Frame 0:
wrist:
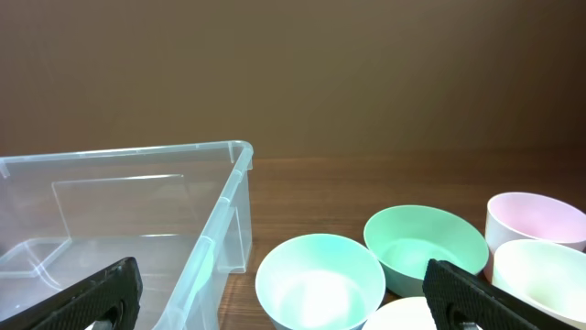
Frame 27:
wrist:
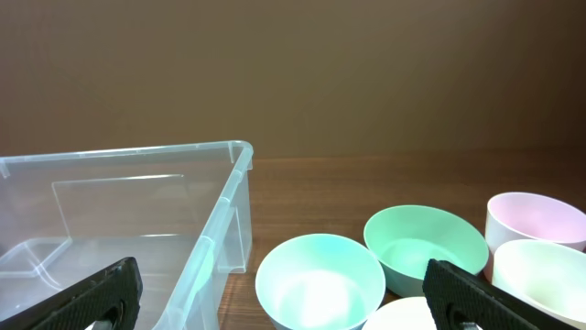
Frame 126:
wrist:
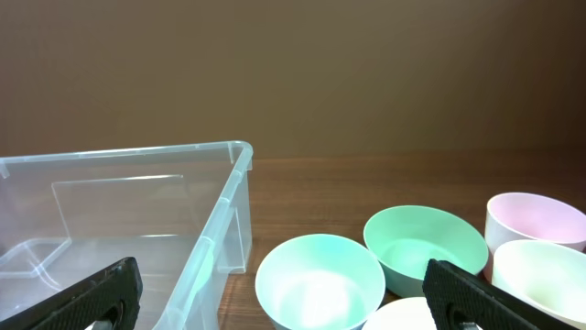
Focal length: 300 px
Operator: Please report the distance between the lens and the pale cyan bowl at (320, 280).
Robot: 32.5cm.
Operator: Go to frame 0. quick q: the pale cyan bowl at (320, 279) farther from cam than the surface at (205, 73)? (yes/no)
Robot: No.
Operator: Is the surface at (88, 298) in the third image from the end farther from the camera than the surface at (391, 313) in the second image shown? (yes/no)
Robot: No.
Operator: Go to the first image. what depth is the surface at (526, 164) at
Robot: 52.6cm.
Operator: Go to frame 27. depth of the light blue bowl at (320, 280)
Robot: 32.4cm.
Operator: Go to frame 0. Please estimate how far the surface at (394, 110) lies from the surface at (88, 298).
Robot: 58.3cm.
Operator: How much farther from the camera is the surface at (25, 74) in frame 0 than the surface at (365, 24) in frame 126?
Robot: 9.0cm.
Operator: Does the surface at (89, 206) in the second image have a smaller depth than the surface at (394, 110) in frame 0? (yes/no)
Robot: Yes.
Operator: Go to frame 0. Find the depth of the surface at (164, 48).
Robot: 56.0cm.
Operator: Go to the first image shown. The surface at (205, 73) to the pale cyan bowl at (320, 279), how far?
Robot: 43.9cm.
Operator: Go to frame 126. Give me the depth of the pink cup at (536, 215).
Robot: 29.9cm.
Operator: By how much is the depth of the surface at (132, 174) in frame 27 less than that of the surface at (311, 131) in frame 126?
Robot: 22.8cm.
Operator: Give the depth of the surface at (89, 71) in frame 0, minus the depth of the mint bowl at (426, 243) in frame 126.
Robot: 23.4cm.
